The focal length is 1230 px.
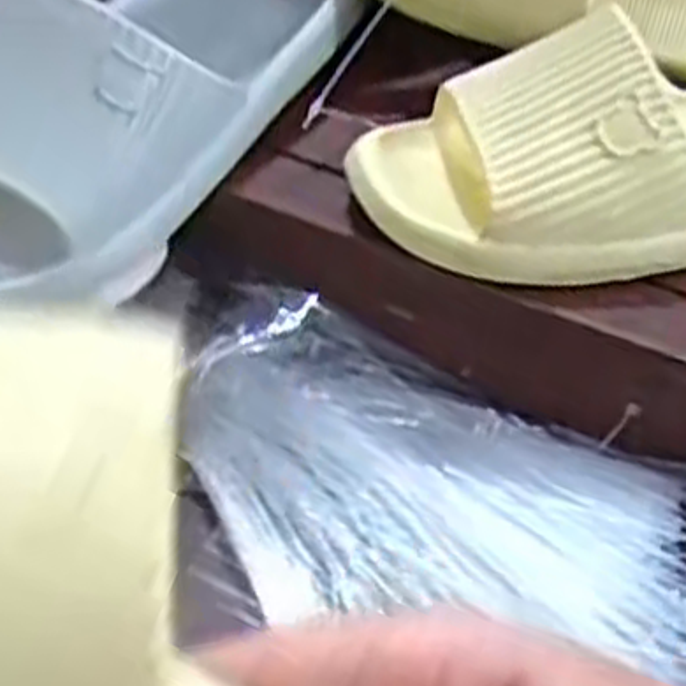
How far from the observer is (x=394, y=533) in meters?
0.461

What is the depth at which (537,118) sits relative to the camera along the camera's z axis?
1.557 feet

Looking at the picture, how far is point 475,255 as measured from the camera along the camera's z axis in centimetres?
46.8

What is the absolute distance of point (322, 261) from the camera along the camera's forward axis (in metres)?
0.516

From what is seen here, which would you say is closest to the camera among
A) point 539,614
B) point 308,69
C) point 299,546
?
point 539,614

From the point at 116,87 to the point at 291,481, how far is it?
6.43 inches

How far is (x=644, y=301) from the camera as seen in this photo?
0.466m

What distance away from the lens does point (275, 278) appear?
53.6 centimetres

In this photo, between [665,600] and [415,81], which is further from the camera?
[415,81]

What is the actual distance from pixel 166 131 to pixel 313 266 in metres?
0.080

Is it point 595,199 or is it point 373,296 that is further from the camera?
point 373,296

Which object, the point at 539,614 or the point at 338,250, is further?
the point at 338,250

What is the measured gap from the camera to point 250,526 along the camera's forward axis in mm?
483

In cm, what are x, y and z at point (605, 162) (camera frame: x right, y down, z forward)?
(9.8, -6.7, 45.6)

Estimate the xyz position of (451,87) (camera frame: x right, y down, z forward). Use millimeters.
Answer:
(44, -103, 503)

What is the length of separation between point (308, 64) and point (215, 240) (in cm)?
8.5

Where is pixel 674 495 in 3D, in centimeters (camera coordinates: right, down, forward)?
(12.9, 5.9, 46.8)

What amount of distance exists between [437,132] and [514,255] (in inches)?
3.24

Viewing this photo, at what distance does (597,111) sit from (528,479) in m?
0.143

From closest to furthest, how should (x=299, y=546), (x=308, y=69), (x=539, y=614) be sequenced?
(x=539, y=614)
(x=299, y=546)
(x=308, y=69)

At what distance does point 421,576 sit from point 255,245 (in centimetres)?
16.8

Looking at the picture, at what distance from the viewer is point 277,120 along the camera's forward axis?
0.543 metres

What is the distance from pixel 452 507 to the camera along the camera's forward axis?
18.35 inches
